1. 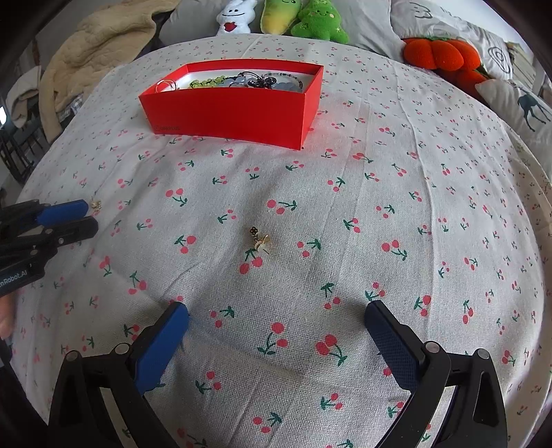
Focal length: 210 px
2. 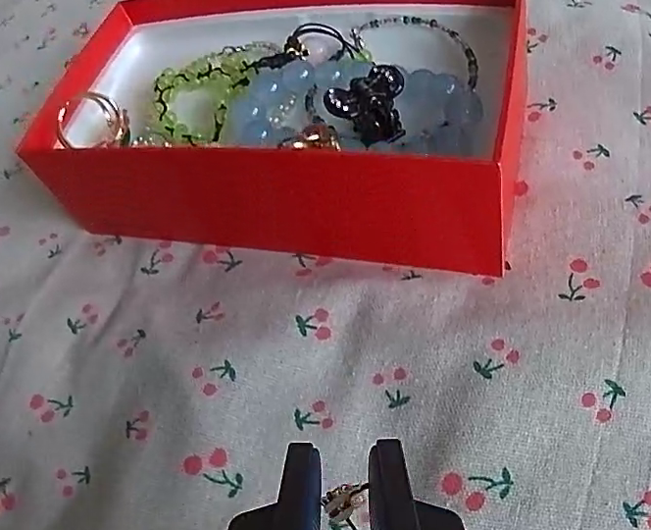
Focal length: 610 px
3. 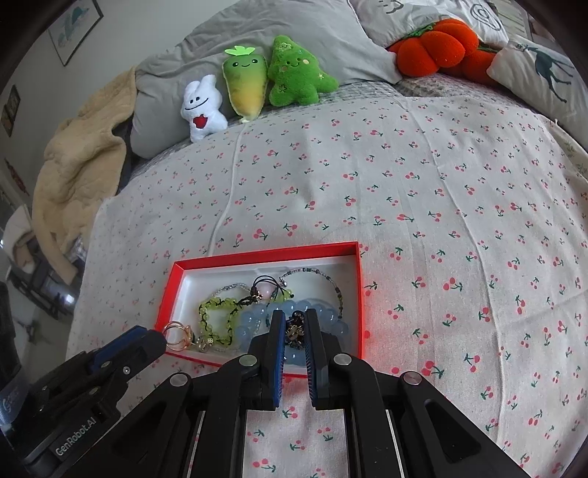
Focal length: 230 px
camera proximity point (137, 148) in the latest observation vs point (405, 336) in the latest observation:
Point (405, 336) in the latest observation.
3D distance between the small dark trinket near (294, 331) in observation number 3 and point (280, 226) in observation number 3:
13.1 cm.
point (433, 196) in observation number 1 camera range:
14.3 cm.
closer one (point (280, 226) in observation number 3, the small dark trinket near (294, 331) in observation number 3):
The small dark trinket near (294, 331) in observation number 3.
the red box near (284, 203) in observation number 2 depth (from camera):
18.8 cm.
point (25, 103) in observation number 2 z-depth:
31.4 cm.
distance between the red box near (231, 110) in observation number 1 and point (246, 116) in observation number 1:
1.5 cm.
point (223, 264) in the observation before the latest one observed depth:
22.0 cm.
